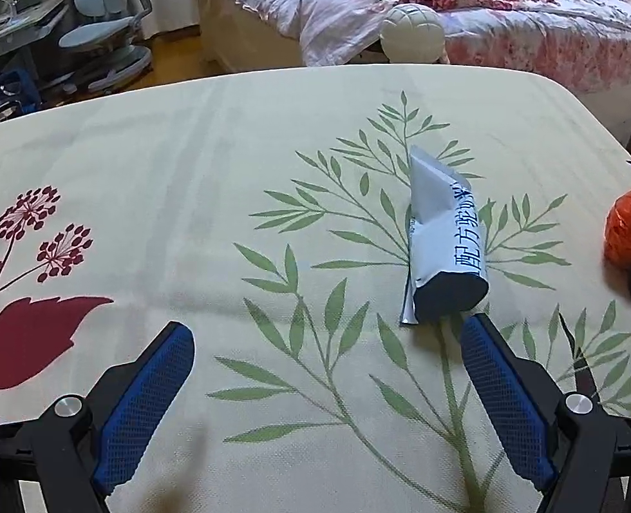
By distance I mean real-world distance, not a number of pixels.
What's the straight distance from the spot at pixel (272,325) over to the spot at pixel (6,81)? 201.4 centimeters.
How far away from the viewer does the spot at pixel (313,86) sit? 29.3 centimeters.
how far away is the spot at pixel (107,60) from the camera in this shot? 192.0 centimeters.
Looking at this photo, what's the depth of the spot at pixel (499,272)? 16.4 centimeters.
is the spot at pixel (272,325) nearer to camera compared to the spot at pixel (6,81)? Yes.
